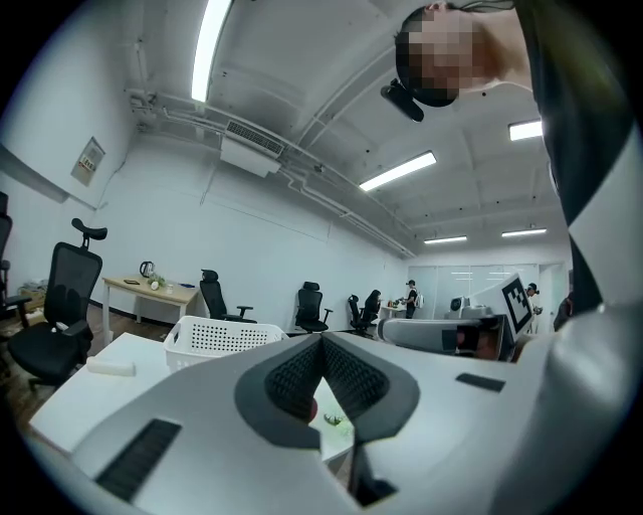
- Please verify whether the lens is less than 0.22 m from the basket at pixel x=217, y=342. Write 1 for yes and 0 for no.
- 0
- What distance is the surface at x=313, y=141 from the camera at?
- 2.11 m
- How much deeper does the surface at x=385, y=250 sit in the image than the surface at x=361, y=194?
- 1.22 m
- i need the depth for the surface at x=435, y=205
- 3.50 m
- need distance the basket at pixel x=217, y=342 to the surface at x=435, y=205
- 4.99 m
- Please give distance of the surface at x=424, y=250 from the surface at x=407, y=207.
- 2.03 m
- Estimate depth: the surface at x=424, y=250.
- 4.97 m
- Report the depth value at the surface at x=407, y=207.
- 3.98 m
